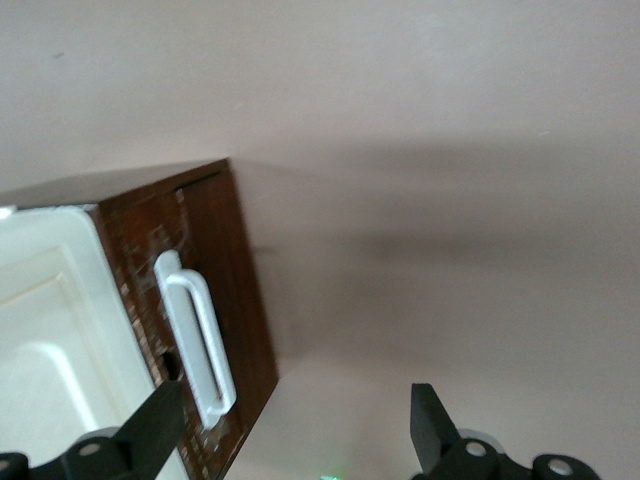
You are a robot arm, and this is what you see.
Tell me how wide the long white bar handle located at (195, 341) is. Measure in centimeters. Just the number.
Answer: 4.3
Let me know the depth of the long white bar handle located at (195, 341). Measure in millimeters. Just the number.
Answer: 394
